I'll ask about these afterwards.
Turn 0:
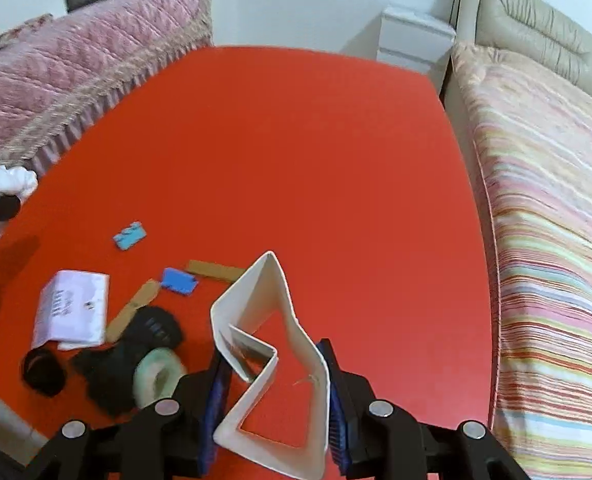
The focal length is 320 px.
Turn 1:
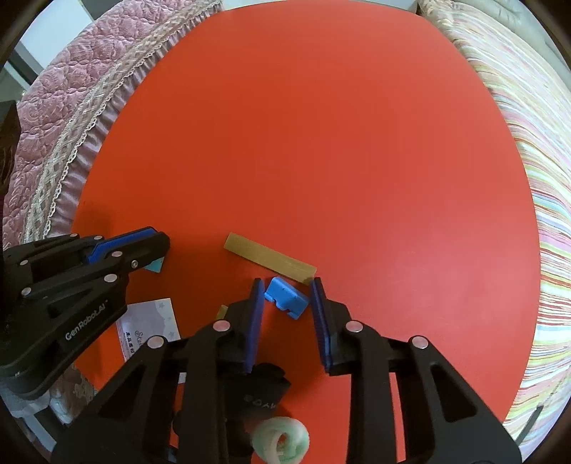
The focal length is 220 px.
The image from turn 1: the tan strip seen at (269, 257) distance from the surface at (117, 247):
0.097 meters.
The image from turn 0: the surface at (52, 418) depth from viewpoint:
0.154 meters.
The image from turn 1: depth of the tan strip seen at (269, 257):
0.137 meters.
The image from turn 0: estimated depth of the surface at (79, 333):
0.188 meters.
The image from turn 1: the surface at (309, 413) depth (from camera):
0.106 meters.
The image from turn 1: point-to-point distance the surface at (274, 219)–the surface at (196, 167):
0.084 meters.
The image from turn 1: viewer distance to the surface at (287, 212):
0.145 meters.
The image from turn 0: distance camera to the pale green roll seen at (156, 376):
0.157 meters.
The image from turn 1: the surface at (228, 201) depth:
0.153 meters.
